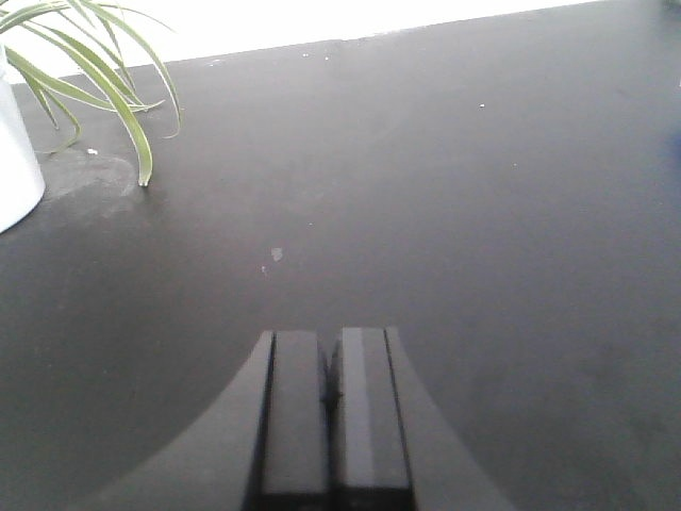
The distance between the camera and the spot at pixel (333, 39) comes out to 29.9 inches.
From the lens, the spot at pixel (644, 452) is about 8.7 inches away.
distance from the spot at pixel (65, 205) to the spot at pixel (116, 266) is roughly 4.7 inches
